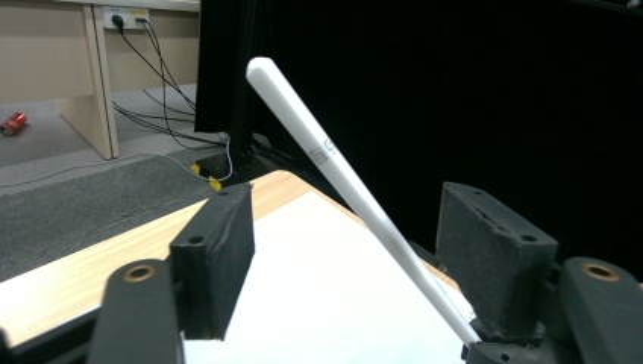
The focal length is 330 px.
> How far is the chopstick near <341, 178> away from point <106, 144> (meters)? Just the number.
1.78
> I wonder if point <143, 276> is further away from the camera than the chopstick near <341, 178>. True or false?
False
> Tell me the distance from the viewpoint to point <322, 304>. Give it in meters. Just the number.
0.37
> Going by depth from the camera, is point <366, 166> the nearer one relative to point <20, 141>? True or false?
True
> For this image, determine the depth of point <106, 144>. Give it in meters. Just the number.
1.54
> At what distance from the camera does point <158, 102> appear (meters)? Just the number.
2.16
